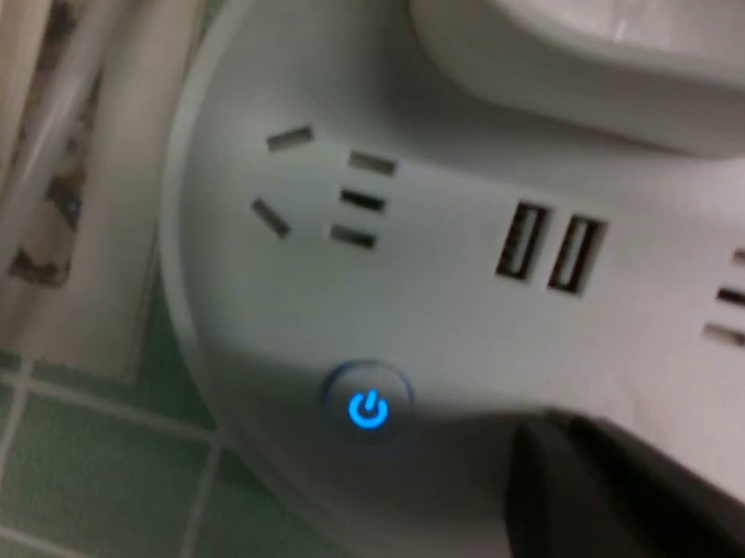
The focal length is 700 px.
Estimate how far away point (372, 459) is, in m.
0.146
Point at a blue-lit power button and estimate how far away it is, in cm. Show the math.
Pixel: (368, 390)
Edges: (323, 402), (412, 402)
Apparent size = 412 - 323 = 89 px
Physical size ≈ 1.8 cm
Depth = focal length * physical size / apparent size = 700 * 1.8 / 89 = 14.2 cm
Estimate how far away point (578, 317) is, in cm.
13.6
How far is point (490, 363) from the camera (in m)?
0.140
